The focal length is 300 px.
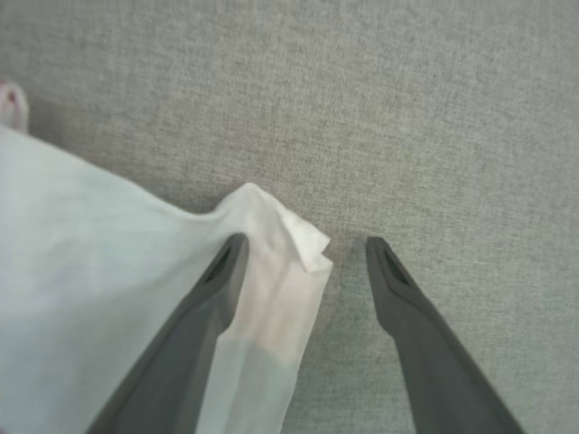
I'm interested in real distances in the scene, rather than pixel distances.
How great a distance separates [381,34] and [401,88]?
0.020 m

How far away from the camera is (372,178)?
0.341ft

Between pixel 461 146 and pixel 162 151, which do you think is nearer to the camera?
pixel 162 151

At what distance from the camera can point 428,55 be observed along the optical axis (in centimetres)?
10.7

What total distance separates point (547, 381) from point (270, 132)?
0.557 feet

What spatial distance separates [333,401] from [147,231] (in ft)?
0.289

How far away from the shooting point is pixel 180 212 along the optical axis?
90 mm

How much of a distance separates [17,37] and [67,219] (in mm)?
52

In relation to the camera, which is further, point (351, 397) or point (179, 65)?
point (351, 397)

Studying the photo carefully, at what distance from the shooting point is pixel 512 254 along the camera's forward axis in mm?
121

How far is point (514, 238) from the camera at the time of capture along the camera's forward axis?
0.397 feet

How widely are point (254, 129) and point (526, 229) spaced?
0.120 metres

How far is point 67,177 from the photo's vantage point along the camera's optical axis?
0.266 feet

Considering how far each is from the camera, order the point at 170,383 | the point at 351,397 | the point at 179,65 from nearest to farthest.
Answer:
the point at 170,383 → the point at 179,65 → the point at 351,397

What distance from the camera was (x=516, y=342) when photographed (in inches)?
4.96

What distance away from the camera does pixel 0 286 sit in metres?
0.080

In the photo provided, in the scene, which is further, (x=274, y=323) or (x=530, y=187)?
(x=530, y=187)

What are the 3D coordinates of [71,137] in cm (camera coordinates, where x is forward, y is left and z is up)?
(8.3, 6.1, 2.2)

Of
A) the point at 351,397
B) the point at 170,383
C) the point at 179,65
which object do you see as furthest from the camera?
the point at 351,397

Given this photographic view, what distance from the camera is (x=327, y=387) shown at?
10.7cm

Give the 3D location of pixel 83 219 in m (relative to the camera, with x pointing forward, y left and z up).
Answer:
(0.084, 0.058, -0.001)

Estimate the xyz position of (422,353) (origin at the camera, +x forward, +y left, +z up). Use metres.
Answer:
(0.067, -0.030, -0.031)

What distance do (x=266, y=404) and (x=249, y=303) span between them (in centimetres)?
3.6
